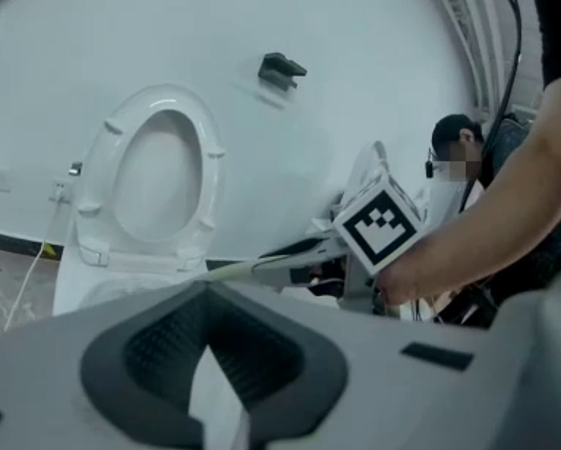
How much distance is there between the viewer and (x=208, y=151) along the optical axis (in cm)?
49.7

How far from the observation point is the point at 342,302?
0.249 meters

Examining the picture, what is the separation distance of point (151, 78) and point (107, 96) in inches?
6.70

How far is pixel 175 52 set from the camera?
55.1 cm

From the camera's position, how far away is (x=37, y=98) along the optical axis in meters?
0.346

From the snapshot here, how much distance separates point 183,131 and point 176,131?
0.064ft

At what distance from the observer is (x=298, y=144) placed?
1098 mm

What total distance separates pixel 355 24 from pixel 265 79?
69.6cm

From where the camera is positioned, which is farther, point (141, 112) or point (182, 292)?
point (141, 112)

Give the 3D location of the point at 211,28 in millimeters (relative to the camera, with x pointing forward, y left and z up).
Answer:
(576, 205, 710)

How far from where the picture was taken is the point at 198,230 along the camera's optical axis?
55.1 centimetres

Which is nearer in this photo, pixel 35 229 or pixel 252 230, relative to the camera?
pixel 35 229

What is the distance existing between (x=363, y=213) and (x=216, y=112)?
76.8cm

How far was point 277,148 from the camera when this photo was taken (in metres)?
1.038

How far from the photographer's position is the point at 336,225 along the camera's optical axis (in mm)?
224

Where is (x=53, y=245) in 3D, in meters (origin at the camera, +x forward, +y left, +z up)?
(0.624, 0.917, -0.147)

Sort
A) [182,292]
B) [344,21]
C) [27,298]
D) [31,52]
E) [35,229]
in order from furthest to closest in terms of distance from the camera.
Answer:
[344,21] > [35,229] > [27,298] > [31,52] > [182,292]

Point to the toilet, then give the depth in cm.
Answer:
[147, 238], 46.5 cm
